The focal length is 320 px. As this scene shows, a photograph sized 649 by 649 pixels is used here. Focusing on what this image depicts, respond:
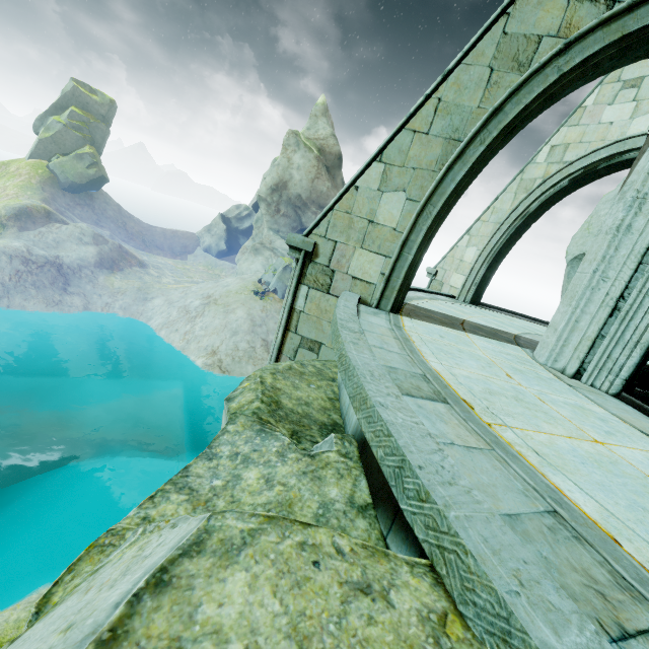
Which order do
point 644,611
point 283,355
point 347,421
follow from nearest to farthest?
1. point 644,611
2. point 347,421
3. point 283,355

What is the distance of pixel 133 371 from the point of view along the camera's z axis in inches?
1236

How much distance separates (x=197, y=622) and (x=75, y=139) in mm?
71884

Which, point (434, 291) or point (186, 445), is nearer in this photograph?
point (434, 291)

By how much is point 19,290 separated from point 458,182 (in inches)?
1668

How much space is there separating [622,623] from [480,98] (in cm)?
491

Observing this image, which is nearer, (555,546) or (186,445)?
(555,546)

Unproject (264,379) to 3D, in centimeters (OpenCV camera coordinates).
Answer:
(-65, 59, 349)

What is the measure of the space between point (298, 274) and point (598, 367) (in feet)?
13.9

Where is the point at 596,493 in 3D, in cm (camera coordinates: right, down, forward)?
(149, 93, 178)

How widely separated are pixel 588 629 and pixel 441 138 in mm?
4748

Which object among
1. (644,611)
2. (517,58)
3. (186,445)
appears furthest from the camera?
(186,445)

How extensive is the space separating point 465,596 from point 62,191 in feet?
221

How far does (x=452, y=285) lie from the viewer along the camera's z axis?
10.3 metres

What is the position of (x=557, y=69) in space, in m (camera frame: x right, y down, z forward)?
(2.68, -2.93, 3.73)

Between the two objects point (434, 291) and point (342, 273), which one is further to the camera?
point (434, 291)

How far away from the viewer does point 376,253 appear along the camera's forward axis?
4766 millimetres

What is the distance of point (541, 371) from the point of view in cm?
416

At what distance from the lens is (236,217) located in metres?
64.0

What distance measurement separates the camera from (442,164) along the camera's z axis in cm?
430

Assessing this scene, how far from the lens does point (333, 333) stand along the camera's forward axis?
3213 millimetres

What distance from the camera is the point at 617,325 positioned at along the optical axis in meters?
4.00

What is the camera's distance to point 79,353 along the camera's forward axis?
3073 cm
